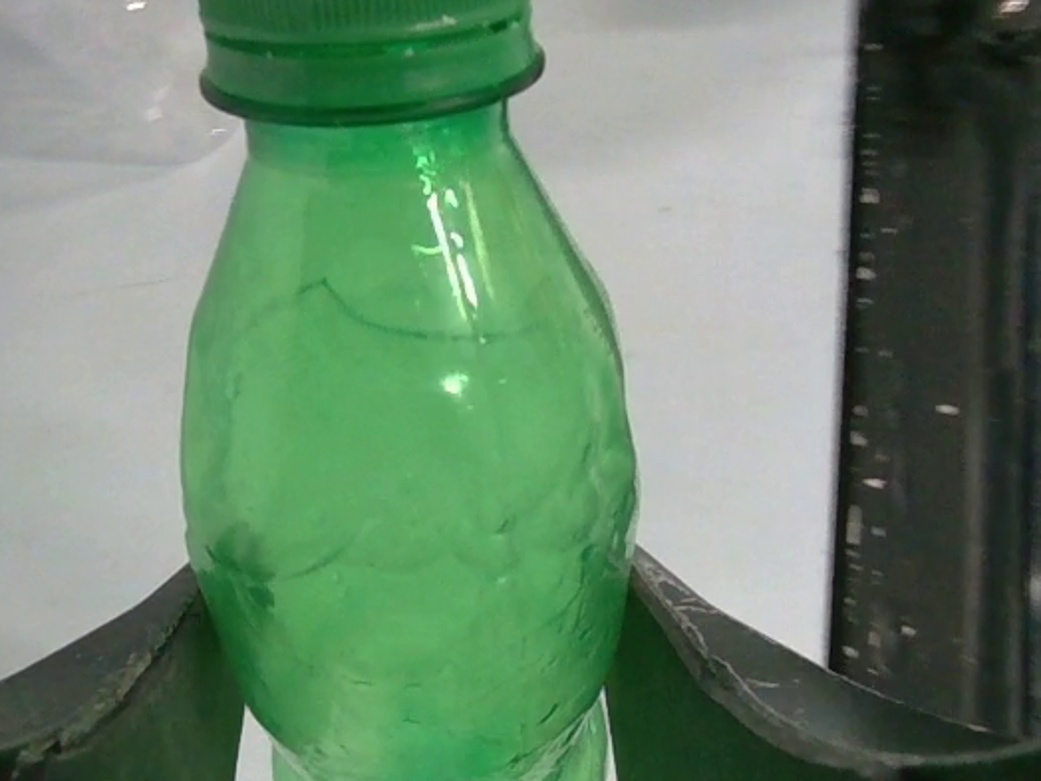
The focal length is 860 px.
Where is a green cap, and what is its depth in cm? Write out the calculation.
Position in the image: (340, 46)
Endpoints: (209, 47), (537, 47)
Size in pixels = 537 - 209 = 328 px
Actual size ~ 3.1 cm
Depth = focal length * actual size / size in pixels = 860 * 3.1 / 328 = 8.1 cm
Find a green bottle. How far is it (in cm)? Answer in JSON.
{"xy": [410, 458], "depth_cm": 8.6}
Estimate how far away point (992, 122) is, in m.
0.33
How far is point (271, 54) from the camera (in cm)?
7.6
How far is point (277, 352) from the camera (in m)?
0.09
